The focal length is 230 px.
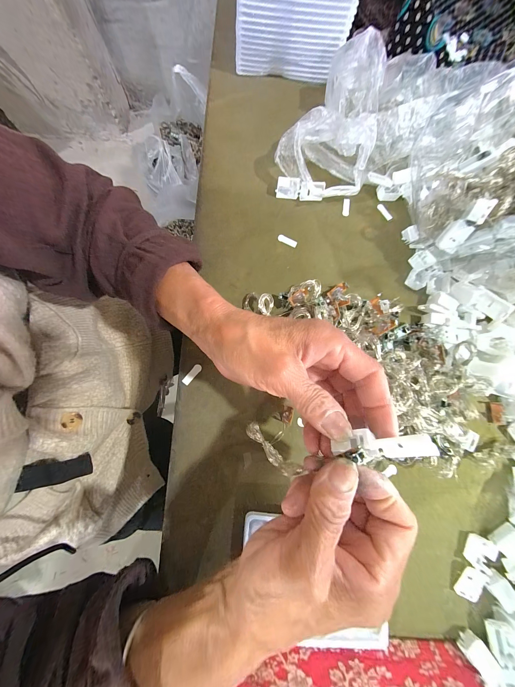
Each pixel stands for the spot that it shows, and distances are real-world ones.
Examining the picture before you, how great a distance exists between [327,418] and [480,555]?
0.239 metres

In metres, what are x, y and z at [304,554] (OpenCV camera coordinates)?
(0.024, 0.109, 0.120)

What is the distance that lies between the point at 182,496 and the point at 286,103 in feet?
1.541

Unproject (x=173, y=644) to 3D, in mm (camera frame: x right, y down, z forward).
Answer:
(-55, 196, 151)

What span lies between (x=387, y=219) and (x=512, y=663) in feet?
1.426

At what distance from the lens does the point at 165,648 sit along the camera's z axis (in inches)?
5.97

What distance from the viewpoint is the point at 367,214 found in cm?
28.2

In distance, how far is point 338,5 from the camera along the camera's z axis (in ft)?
0.807

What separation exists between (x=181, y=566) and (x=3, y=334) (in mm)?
243

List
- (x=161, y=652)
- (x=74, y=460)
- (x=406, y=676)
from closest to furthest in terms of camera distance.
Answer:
1. (x=161, y=652)
2. (x=406, y=676)
3. (x=74, y=460)

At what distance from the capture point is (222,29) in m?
0.309

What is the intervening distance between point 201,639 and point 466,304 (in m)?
0.359

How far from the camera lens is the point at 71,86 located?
2.851 feet

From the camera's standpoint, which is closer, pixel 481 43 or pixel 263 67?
pixel 263 67

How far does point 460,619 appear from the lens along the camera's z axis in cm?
21.3

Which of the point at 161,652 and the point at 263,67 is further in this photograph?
the point at 263,67

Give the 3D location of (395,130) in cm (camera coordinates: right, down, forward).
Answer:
(15.9, -24.4, 26.6)

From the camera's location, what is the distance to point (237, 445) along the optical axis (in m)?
0.229

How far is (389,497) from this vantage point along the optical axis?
135 mm

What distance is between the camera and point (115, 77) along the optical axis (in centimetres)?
92.9

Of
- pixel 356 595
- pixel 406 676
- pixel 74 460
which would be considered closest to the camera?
pixel 356 595

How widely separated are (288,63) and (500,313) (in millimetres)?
385
